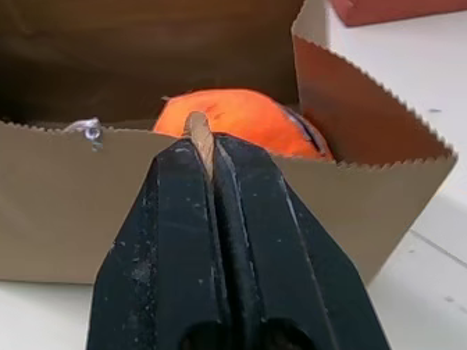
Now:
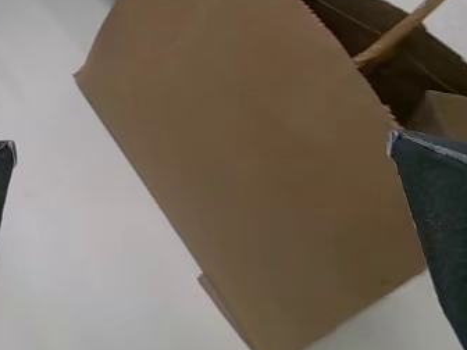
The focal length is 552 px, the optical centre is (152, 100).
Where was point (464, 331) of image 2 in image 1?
on the gripper
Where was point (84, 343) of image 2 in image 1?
out of view
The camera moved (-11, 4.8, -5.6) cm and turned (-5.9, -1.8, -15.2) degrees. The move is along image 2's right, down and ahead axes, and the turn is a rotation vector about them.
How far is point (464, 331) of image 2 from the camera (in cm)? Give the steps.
Same point in image 1: it moves with the camera, so can't triangulate
Depth ≈ 7.9 cm
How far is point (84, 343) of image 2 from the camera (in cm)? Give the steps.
Same point in image 1: out of view, so can't triangulate
Depth ≈ 25.1 cm
